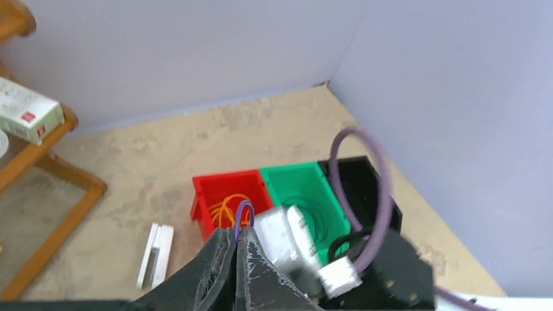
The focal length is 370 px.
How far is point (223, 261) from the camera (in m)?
0.103
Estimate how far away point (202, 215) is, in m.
0.573
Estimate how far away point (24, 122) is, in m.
0.449
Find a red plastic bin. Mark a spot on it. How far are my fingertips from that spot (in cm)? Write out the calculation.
Where the fingertips would meet: pixel (236, 235), depth ≈ 14.8 cm
Red plastic bin: pixel (216, 186), depth ≈ 62.9 cm
Ahead = object depth − fingertip depth = 62.9 − 14.8 = 48.1 cm
Right of the fingertips ≈ -5.9 cm
Down from the fingertips ≈ -0.1 cm
Distance = √(ahead² + right² + down²) = √(48.1² + (-5.9)² + (-0.1)²) = 48.5 cm
